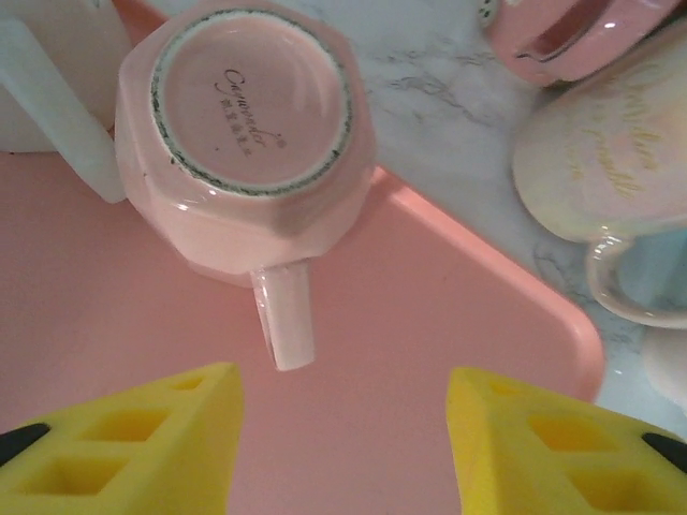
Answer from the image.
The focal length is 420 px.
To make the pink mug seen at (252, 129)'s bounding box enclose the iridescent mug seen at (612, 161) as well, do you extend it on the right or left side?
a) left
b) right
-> b
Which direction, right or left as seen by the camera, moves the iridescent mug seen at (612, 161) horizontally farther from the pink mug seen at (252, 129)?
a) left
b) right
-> b
